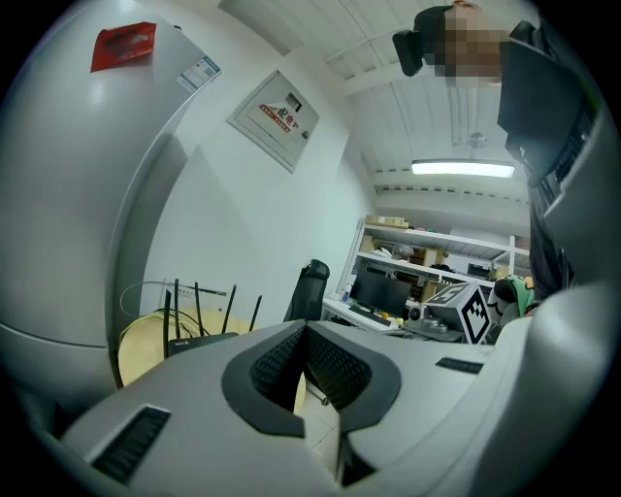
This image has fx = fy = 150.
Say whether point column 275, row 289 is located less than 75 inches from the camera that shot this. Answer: Yep
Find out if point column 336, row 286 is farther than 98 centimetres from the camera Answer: Yep
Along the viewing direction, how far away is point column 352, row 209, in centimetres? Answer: About 211.0 centimetres
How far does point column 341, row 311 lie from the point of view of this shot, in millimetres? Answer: About 1463 millimetres
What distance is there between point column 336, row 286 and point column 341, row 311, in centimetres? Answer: About 70.7 centimetres
